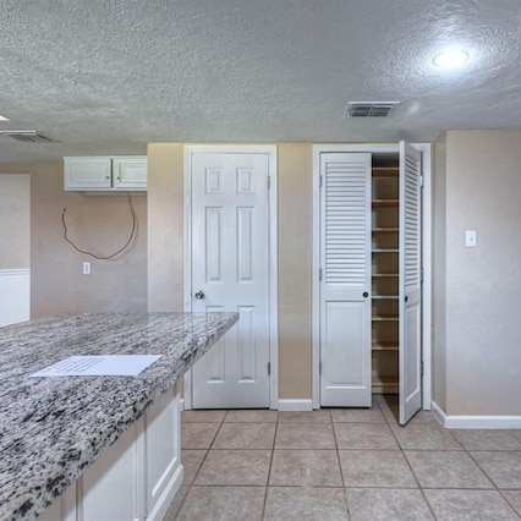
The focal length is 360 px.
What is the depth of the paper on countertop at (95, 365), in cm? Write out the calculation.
Edge pixels: (30, 376), (160, 355)
Real size ≈ 39.9 cm
Size in pixels = √((160 − 30)² + (376 − 355)²) = 132 px
Distance = focal length × real size / size in pixels = 360 × 39.9 / 132 = 108.8 cm
